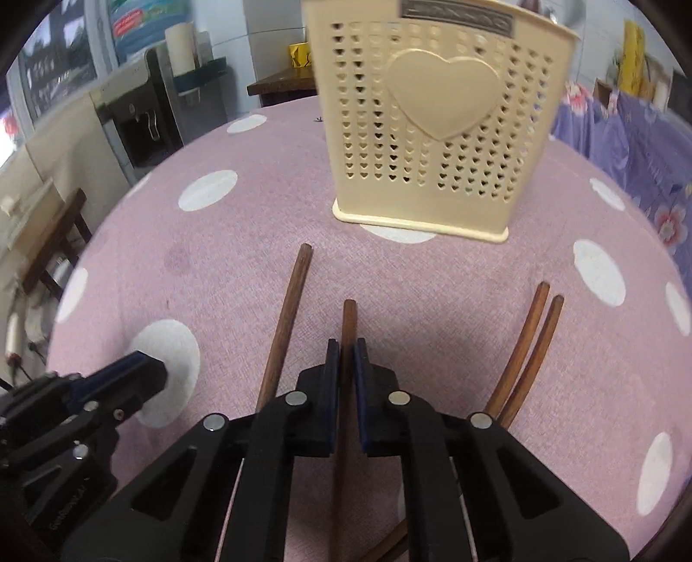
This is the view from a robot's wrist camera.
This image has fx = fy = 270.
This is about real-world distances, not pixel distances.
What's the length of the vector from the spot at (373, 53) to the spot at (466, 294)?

It comes to 14.0 centimetres.

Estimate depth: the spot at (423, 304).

Maybe 14.3 centimetres.

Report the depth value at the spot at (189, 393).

Roughly 11.7 centimetres from the viewpoint.

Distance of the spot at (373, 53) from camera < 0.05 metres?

No.

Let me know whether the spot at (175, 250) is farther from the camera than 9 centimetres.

Yes.

